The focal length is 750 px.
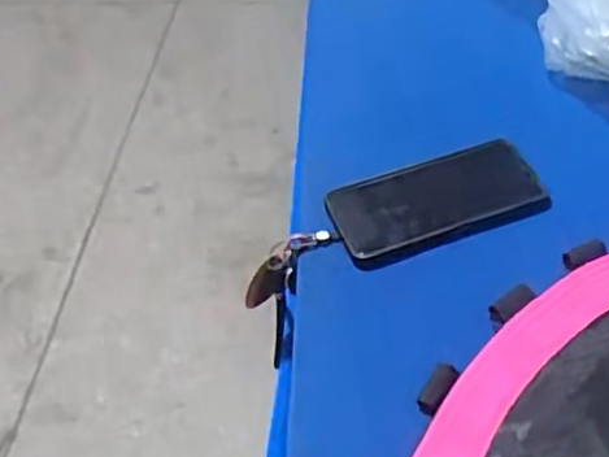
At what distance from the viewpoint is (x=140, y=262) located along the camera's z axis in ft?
5.29

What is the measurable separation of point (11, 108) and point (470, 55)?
1.51m

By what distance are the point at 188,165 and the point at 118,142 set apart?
21.9 cm

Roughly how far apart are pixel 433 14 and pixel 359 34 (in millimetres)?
107

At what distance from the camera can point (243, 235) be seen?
5.457 ft

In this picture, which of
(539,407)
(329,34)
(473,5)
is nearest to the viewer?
(539,407)

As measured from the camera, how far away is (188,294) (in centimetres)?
155.1

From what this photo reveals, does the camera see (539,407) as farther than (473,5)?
No

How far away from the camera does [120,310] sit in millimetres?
1524

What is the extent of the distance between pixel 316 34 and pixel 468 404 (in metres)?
0.64

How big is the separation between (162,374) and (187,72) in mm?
928

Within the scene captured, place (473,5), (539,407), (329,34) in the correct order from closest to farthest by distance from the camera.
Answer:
(539,407) → (473,5) → (329,34)

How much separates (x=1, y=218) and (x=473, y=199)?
145.6 cm

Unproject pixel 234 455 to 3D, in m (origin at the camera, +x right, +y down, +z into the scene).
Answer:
(-0.105, 0.365, 1.260)

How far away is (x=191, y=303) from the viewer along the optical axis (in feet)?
5.02

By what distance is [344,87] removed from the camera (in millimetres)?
1005

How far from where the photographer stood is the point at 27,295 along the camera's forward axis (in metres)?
1.59

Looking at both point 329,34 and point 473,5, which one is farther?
point 329,34

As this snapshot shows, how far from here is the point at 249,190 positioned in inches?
68.54

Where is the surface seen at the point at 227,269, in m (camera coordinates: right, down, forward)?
(-0.150, 0.084, 1.616)

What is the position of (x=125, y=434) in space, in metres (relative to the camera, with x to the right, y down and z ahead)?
(-0.286, 0.340, 1.325)

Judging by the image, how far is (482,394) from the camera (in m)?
0.46
